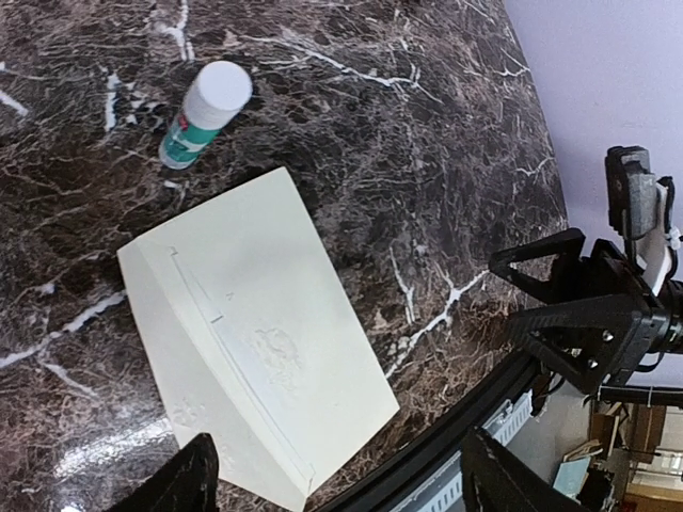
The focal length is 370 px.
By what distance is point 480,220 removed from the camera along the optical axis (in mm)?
390

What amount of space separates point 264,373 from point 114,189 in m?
0.15

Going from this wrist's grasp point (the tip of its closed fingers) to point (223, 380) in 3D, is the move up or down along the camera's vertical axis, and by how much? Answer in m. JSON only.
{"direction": "down", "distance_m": 0.021}

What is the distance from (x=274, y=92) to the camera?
24.6 cm

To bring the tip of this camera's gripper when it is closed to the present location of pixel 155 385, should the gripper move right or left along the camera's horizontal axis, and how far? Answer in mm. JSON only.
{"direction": "left", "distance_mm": 105}

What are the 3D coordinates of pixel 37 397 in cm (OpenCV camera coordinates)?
(-16.1, 7.6, 14.5)

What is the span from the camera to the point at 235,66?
13.5cm

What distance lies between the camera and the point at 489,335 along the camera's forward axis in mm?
387

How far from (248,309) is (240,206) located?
0.212 ft

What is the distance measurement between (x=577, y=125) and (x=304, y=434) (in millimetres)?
709

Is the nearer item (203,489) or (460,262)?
(203,489)

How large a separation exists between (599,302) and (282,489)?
0.785ft

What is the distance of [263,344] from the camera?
228 millimetres

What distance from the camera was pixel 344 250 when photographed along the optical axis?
0.896 ft

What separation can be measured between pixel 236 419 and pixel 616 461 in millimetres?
4633

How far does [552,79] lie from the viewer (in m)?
0.57

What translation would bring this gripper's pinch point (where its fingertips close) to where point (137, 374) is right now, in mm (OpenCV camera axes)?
(-114, 13, 89)

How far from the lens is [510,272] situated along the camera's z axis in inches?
10.07

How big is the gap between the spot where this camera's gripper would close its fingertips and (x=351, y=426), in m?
0.19

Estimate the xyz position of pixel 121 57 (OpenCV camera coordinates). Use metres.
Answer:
(-0.133, -0.126, 0.181)

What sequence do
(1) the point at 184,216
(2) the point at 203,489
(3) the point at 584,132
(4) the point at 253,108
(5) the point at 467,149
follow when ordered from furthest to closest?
(3) the point at 584,132
(5) the point at 467,149
(4) the point at 253,108
(1) the point at 184,216
(2) the point at 203,489

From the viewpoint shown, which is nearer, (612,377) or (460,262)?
(612,377)

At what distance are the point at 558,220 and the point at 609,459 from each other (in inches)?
152.49

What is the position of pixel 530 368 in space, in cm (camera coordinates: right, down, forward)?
(28.4, 15.9, 45.6)

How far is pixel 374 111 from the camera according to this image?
30.2 centimetres

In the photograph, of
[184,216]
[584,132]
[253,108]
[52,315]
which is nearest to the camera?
[52,315]

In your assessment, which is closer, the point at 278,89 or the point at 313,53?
the point at 278,89
